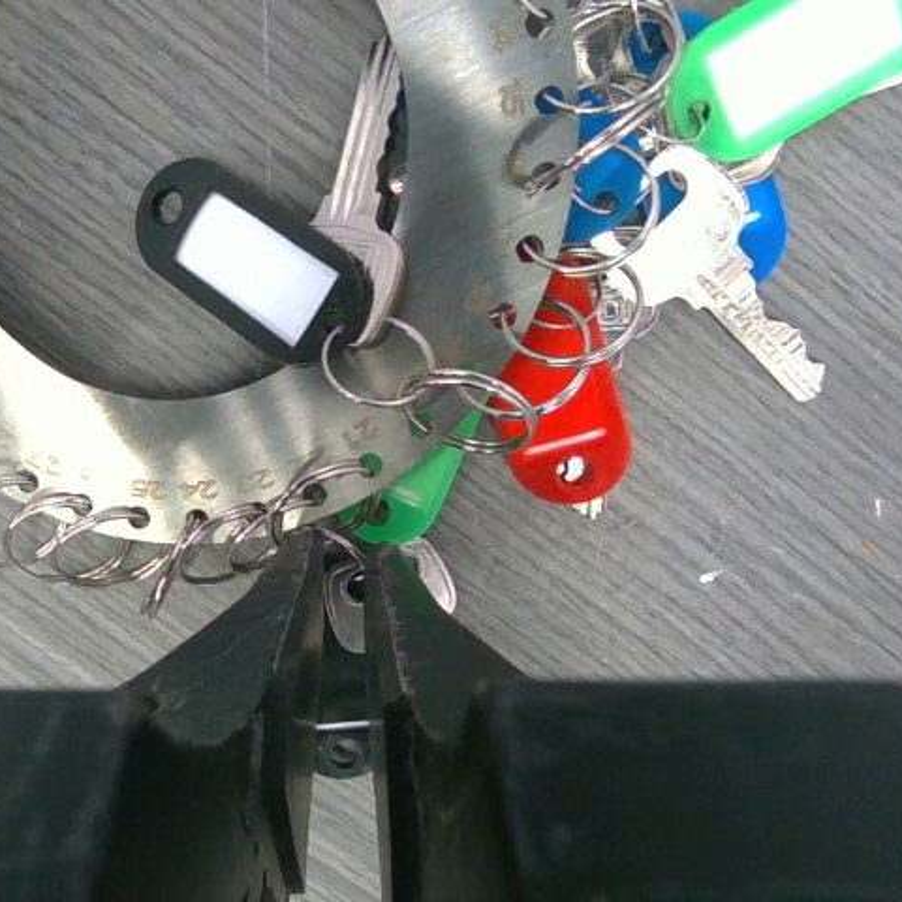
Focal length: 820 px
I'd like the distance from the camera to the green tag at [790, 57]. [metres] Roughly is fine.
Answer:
0.13 metres.
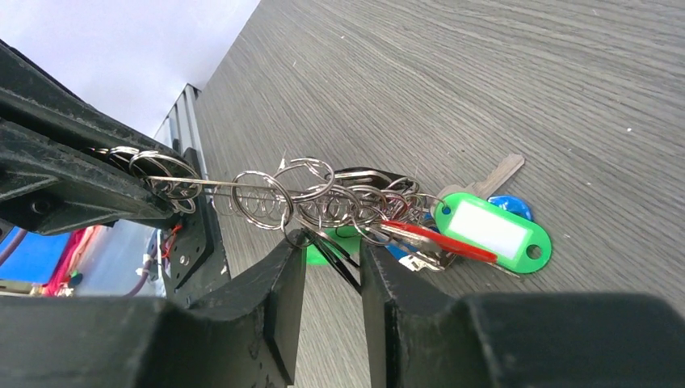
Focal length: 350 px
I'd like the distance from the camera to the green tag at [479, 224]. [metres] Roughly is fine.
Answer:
0.15 metres.
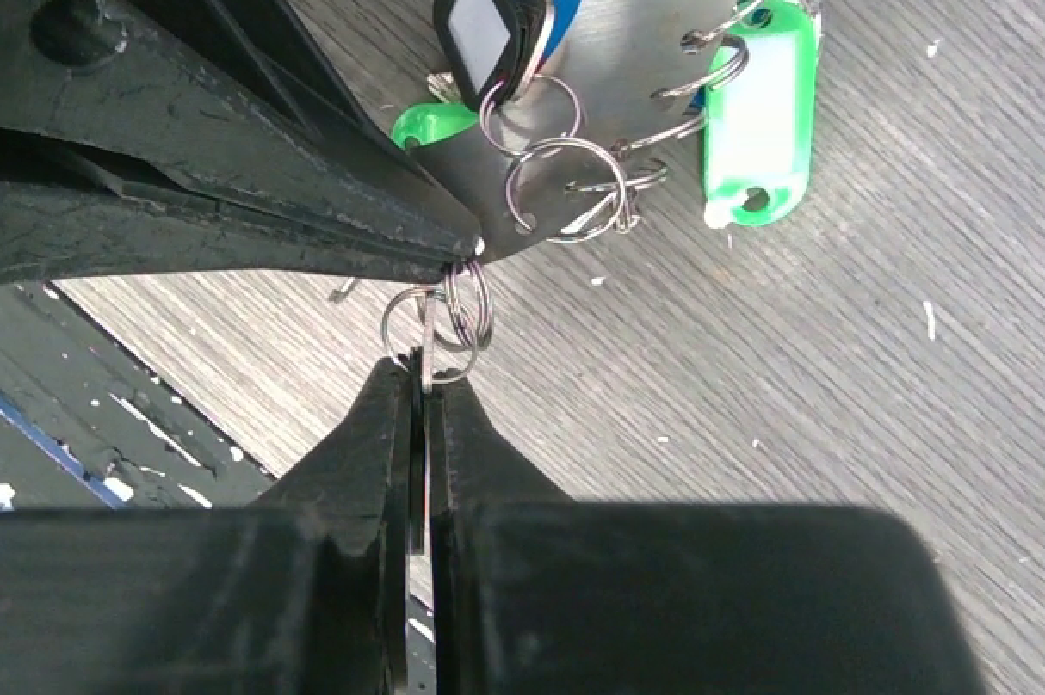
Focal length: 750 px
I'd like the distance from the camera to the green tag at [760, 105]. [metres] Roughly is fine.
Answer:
0.15 metres.
